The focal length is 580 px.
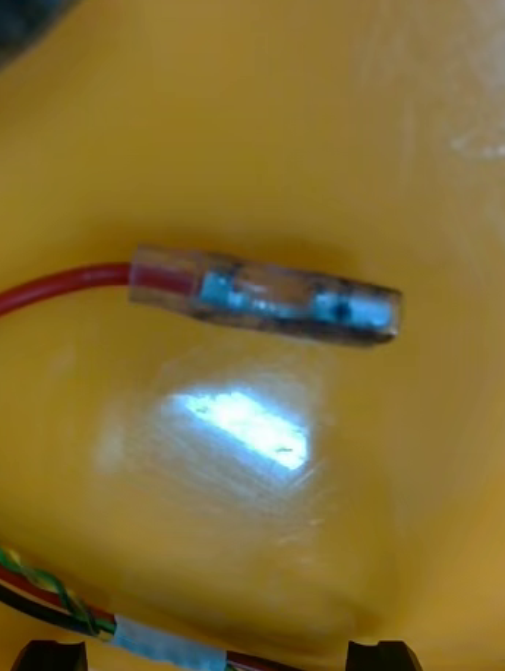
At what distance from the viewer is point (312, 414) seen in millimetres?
63

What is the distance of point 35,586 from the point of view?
0.08 metres

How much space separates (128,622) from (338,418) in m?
0.05

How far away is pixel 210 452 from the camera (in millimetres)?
66

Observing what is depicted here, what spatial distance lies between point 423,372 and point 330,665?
7.7 cm

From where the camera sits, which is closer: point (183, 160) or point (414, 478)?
point (183, 160)

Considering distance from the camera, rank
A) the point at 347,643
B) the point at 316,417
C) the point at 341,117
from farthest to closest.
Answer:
the point at 347,643, the point at 316,417, the point at 341,117

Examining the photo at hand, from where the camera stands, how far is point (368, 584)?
88 millimetres

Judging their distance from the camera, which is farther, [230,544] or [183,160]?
[230,544]

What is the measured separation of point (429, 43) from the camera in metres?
0.04

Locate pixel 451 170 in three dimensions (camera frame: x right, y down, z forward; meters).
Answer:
(0.015, -0.013, 0.047)

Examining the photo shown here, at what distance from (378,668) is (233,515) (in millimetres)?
41

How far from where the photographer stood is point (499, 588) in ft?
0.30

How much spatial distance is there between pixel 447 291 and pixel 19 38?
0.129ft

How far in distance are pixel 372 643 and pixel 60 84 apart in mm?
103

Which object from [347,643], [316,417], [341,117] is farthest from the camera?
[347,643]

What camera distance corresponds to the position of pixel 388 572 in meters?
0.09

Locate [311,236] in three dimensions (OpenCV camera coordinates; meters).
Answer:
(0.005, -0.008, 0.049)

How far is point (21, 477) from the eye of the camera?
0.221 ft

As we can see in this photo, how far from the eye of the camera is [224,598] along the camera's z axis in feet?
0.29

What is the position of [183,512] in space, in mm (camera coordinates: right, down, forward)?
(-9, 23, 74)

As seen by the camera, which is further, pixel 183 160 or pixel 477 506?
pixel 477 506
